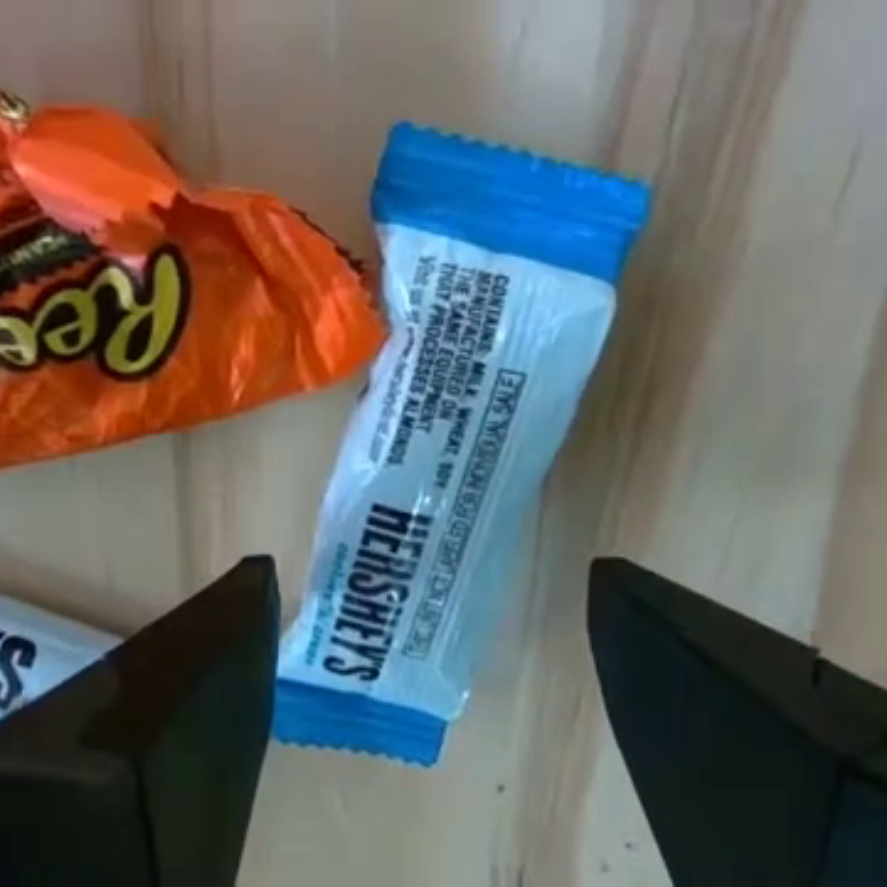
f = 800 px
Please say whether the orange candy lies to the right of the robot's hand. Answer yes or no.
no
